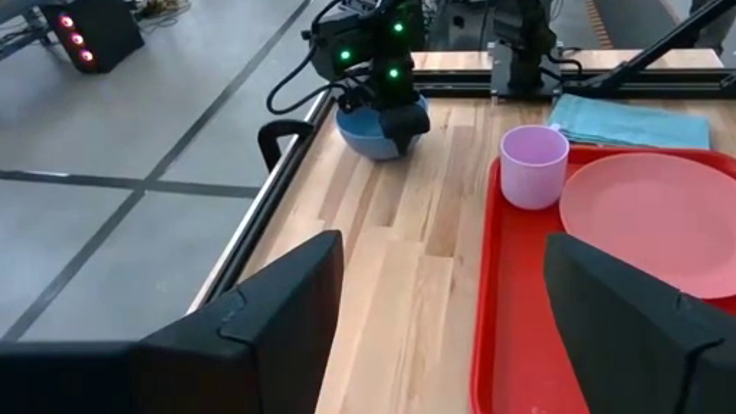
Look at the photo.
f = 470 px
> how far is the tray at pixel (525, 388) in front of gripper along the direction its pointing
270 mm
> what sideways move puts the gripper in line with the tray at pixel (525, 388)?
Right: 107 mm
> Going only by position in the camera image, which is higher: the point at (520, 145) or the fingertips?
The point at (520, 145)
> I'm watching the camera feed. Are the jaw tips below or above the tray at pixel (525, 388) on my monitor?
Above
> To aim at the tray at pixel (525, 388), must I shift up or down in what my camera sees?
Down
